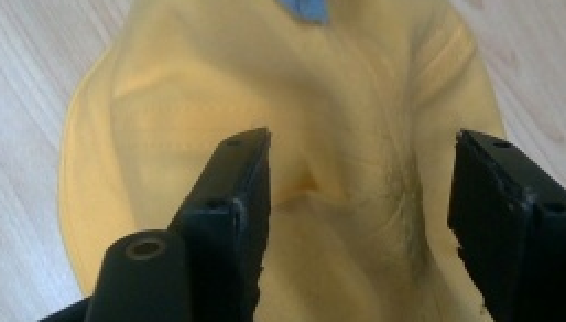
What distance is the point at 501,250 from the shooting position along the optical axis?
0.079 meters

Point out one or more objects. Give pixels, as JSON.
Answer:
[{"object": "hat", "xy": [333, 104]}]

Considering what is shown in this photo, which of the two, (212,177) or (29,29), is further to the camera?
(29,29)

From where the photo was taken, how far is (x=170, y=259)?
0.068 m

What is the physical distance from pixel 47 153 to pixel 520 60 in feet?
0.773

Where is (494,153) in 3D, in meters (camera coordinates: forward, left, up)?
(0.087, -0.040, 0.001)

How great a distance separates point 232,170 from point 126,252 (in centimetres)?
2.3

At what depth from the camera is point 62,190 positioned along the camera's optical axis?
0.671ft

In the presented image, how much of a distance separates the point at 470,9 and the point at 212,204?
0.218 metres

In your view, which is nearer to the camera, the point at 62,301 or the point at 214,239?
the point at 214,239

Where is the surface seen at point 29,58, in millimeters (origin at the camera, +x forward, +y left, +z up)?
(211, 108, 44)

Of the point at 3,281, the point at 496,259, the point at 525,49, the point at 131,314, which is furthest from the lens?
the point at 525,49

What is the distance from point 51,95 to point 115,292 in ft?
0.569

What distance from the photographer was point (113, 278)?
0.065 meters

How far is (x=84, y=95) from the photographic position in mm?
206

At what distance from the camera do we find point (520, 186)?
0.075m

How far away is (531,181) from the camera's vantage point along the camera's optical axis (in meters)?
0.077

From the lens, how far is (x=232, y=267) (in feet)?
0.247
